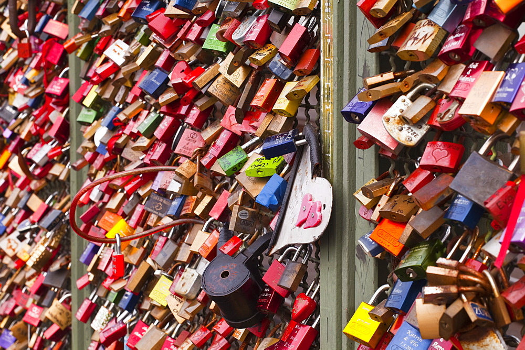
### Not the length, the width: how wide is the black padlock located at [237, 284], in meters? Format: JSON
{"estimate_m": 0.077}

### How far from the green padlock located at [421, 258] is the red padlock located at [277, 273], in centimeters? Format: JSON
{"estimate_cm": 22.5}

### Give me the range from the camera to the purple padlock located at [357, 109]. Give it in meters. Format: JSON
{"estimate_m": 0.930}

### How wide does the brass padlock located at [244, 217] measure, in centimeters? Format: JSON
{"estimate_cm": 3.5}

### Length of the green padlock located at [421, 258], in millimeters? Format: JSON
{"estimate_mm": 73}

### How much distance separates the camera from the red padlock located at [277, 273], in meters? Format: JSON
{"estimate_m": 1.033}

